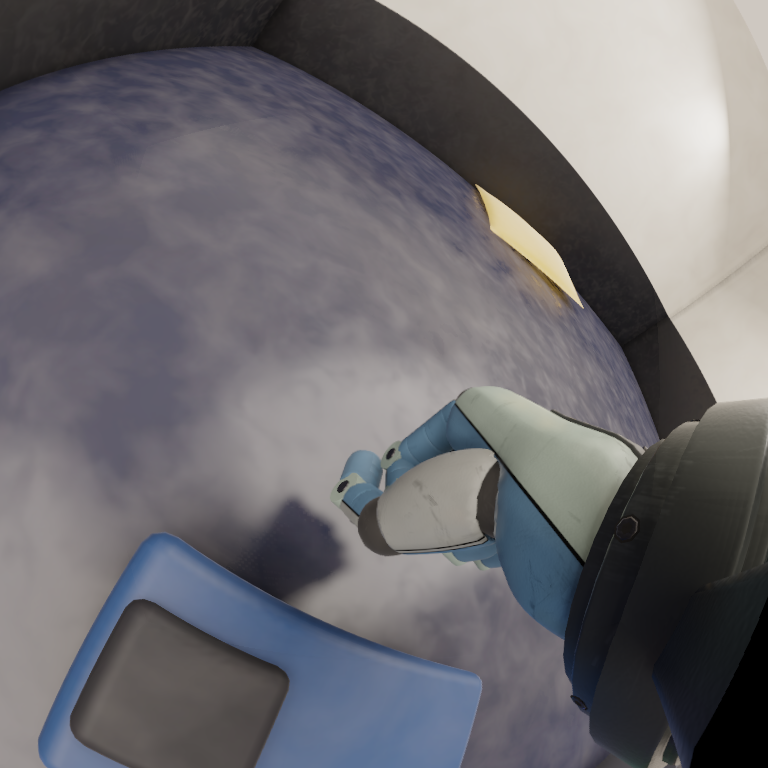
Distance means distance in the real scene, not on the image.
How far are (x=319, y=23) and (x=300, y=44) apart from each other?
7.6cm

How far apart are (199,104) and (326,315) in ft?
1.095

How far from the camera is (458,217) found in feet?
1.888

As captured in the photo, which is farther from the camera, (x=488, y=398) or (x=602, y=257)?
(x=602, y=257)

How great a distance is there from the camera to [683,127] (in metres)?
1.065

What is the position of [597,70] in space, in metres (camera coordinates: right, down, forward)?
(1.055, -1.549, 1.000)

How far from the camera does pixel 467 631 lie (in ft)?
0.561

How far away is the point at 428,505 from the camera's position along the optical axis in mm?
78

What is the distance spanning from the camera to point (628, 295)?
1.102m

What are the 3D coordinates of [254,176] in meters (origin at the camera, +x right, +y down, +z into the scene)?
(-0.117, -0.188, 0.265)

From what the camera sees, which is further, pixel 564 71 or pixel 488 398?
pixel 564 71

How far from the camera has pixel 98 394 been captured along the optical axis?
4.64 inches

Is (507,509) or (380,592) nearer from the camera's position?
(507,509)

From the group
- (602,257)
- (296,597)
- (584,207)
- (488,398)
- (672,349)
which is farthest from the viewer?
(672,349)

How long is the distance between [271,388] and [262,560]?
0.088 m

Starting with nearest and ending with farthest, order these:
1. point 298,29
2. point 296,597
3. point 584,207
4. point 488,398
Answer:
point 488,398 < point 296,597 < point 298,29 < point 584,207

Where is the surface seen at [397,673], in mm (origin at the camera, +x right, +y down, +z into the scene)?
(5, 100, 92)

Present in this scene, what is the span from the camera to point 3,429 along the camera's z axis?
8.1cm

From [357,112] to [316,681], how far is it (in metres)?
0.897

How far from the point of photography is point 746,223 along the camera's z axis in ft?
4.396

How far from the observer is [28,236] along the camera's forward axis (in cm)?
11.2

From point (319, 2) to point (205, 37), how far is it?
1.107 feet

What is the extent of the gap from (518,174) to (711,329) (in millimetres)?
2262
